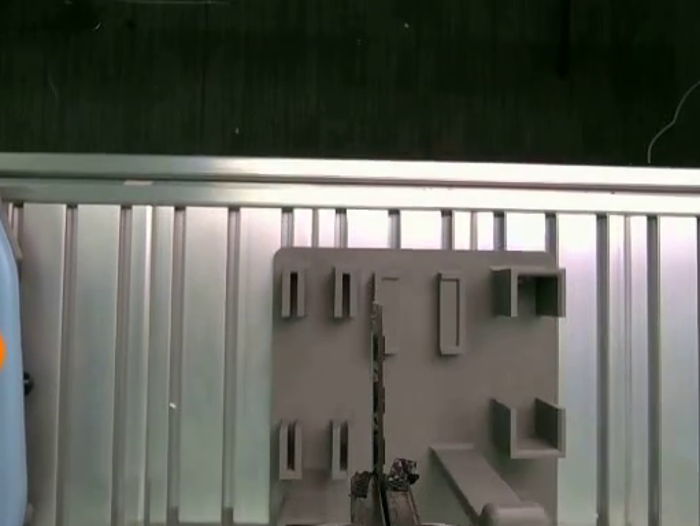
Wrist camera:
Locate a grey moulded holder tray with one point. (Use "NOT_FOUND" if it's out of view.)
456,400
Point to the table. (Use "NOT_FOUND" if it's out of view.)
114,385
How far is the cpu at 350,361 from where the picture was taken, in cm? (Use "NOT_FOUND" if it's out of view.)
NOT_FOUND
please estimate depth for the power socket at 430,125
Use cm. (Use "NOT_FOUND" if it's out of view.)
NOT_FOUND
